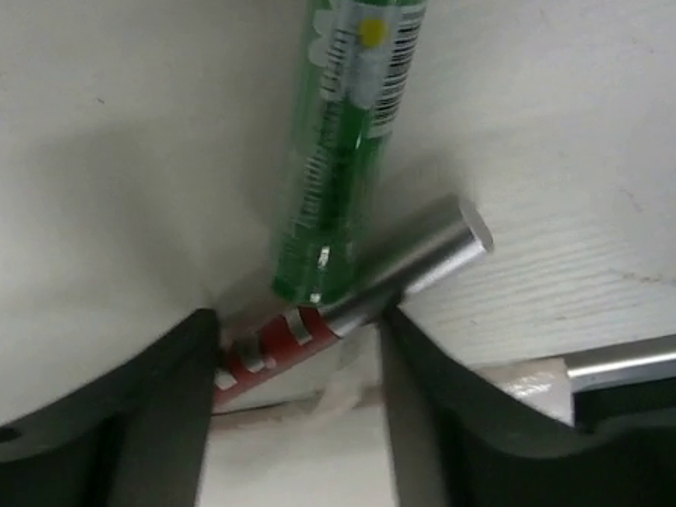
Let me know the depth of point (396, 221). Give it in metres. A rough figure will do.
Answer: 0.13 metres
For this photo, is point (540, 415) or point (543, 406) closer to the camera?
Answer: point (540, 415)
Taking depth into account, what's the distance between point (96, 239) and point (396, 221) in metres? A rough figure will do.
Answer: 0.07 metres
